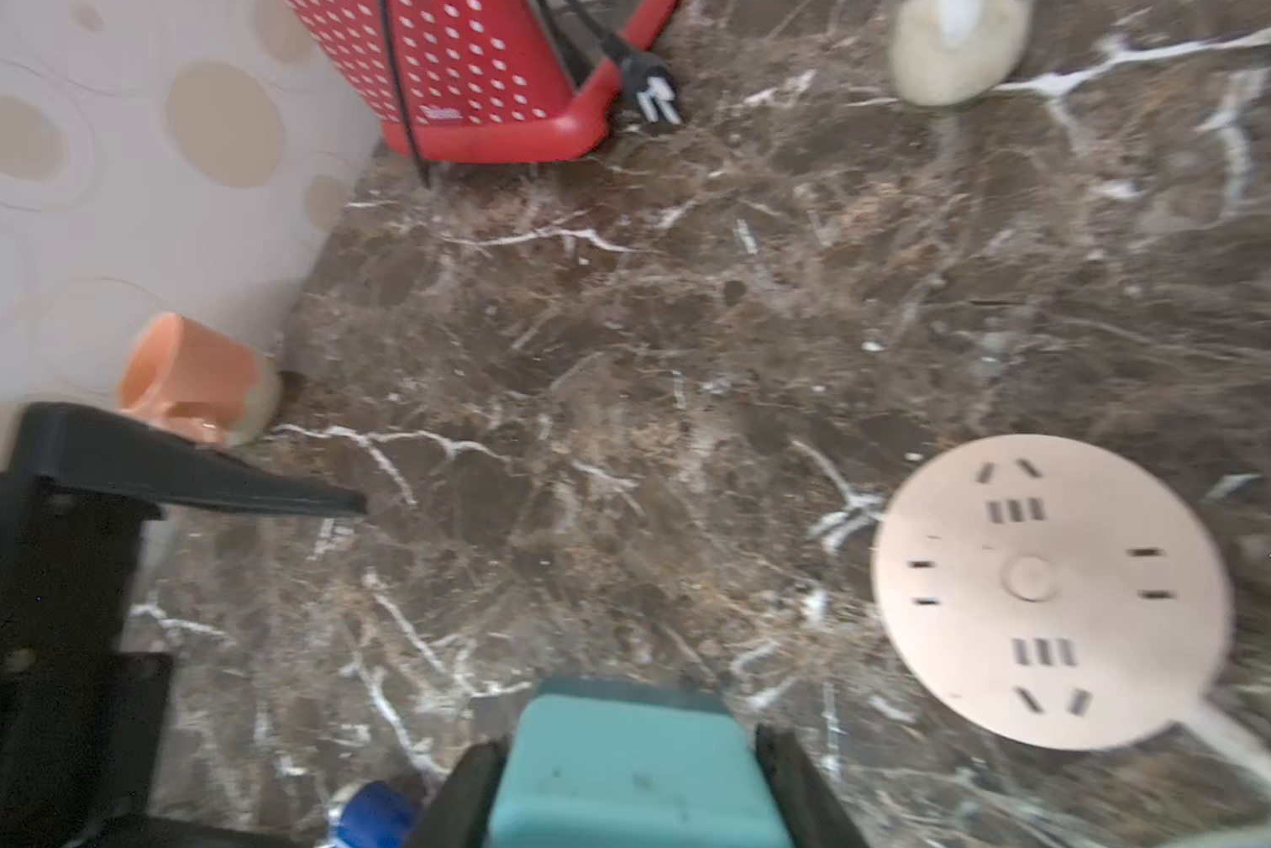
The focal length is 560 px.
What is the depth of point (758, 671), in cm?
25.6
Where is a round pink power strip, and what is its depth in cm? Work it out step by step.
Pixel: (1049, 576)
Edge pixels: (1007, 735), (1098, 448)
Apparent size = sqrt((1098 - 1007)^2 + (735 - 448)^2) = 301 px
Actual size: about 9.8 cm
Distance from the camera = focal length * actual size / apparent size = 560 * 9.8 / 301 = 18.2 cm
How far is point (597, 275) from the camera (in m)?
0.39
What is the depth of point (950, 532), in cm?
21.2
